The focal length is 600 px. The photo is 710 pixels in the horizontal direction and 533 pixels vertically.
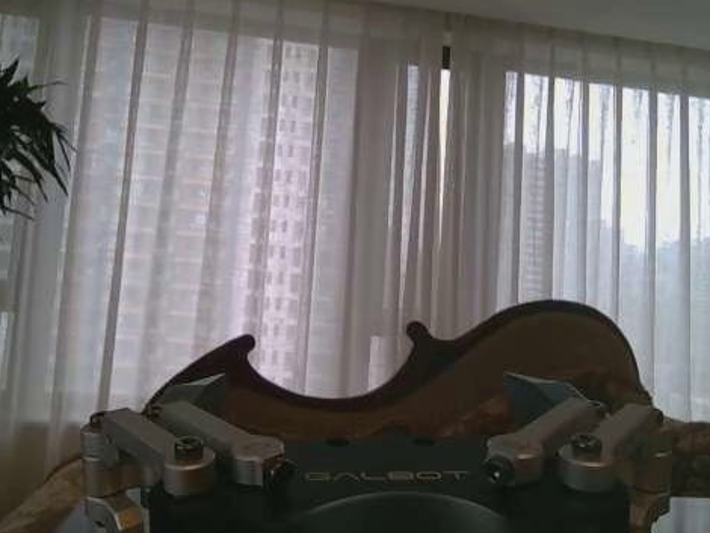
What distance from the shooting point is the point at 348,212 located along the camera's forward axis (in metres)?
2.58

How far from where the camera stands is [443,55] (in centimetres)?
273.6

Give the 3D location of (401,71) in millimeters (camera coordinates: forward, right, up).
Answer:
(2668, 206, 881)

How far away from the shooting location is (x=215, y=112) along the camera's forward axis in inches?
98.15

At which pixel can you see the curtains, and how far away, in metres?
(304, 181), 2.550 metres

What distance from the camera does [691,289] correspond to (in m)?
2.87

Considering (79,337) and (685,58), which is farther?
(685,58)

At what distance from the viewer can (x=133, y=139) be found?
95.41 inches

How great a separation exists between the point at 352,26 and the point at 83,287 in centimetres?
160.8

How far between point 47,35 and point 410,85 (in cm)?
156.1

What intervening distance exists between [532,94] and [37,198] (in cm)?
223.3

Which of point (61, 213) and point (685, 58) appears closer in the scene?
point (61, 213)

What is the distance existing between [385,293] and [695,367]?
1528mm

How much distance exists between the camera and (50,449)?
7.566ft

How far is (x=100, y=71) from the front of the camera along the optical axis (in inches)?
95.24

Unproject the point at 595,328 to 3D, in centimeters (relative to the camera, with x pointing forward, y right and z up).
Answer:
(206.5, 82.2, -21.0)

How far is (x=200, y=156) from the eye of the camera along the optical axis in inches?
97.24
